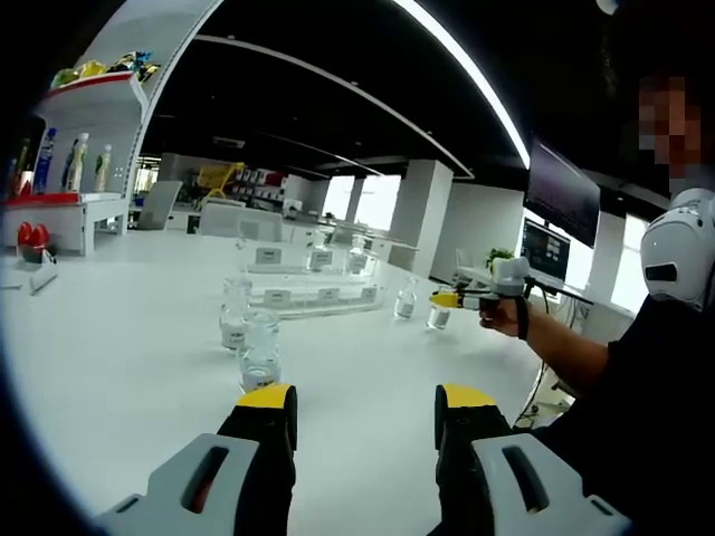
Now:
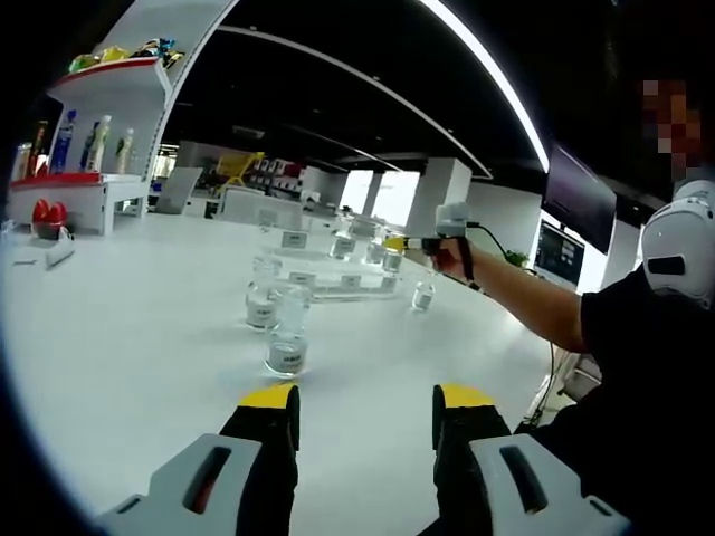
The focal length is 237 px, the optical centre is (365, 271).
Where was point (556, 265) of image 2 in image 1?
[542, 262]
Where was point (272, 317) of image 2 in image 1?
[243, 341]
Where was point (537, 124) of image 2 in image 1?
[518, 122]
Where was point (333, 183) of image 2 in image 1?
[315, 190]
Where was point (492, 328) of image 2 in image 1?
[479, 335]
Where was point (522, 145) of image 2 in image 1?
[502, 144]
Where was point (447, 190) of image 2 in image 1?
[429, 192]
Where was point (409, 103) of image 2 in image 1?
[388, 106]
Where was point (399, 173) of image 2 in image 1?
[380, 177]
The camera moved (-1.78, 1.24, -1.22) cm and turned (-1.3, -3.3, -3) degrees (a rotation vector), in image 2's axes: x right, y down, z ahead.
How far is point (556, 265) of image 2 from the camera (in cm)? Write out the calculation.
Same point in image 1: (542, 262)
Lens distortion: too large to triangulate
Depth: about 83.4 cm
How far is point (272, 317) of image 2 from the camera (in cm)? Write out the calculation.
Same point in image 1: (243, 341)
Lens distortion: too large to triangulate
Depth: about 28.2 cm
